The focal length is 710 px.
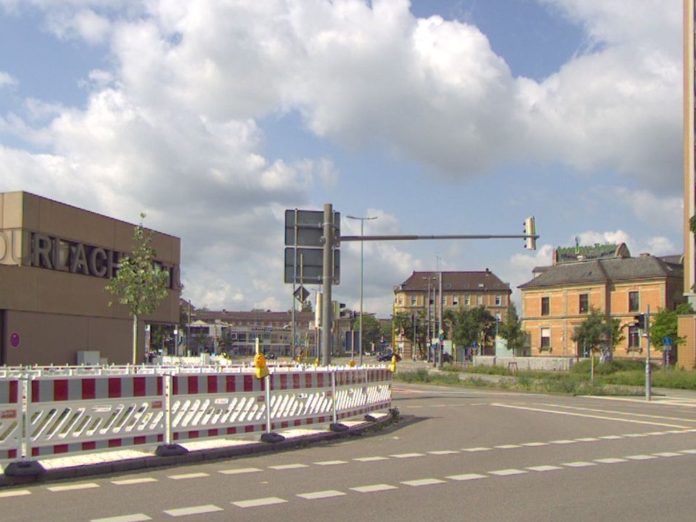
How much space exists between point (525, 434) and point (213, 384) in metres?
5.45

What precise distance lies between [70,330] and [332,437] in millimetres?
21802

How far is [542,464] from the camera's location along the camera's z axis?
891 centimetres

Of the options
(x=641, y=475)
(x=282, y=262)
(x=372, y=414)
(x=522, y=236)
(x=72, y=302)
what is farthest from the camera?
(x=72, y=302)

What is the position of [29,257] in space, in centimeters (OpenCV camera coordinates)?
(-1308, -19, 2774)

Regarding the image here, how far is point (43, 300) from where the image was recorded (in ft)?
92.8

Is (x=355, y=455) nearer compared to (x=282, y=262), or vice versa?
(x=355, y=455)

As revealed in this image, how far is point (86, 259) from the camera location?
31581 mm

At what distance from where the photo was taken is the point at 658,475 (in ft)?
27.9

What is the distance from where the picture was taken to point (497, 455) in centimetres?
983

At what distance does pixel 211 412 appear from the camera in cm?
1523

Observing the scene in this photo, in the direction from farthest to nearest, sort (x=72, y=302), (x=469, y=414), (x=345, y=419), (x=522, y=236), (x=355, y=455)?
(x=72, y=302)
(x=522, y=236)
(x=469, y=414)
(x=345, y=419)
(x=355, y=455)

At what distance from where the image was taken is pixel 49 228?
2888cm

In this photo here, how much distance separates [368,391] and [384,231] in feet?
31.4

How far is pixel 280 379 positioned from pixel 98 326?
74.7 feet

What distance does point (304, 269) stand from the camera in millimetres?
23461

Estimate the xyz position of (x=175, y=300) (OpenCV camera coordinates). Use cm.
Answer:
(-977, 212, 3895)

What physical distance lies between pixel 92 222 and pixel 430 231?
1612 cm

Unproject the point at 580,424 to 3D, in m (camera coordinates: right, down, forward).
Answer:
(4.49, 3.08, 14.33)

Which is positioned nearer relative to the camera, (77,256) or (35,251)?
(35,251)

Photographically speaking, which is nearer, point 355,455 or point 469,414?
point 355,455

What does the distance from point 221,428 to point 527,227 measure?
62.6 ft

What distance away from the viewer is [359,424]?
13.6m
